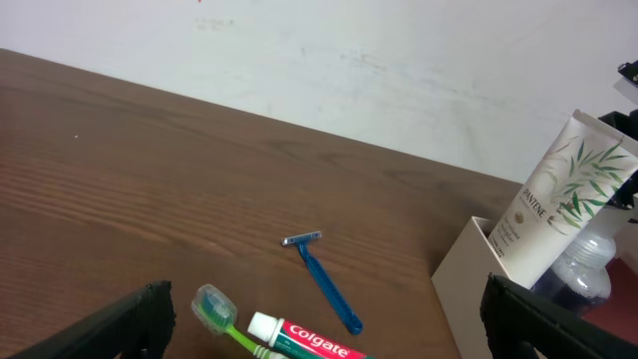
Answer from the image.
(1) Estimate how far the toothbrush at (x=213, y=308) sits to the left or right of the gripper tips. Report lengths in mm. Use signs: + is left.
Solution: +81
(2) From the tips of the fingers, how far is it to the toothpaste tube at (x=291, y=339), in mm?
Solution: 170
(3) How much further along its pointing direction must the tool tip go to reach the level of the toothbrush at (x=213, y=308), in mm?
Solution: 106
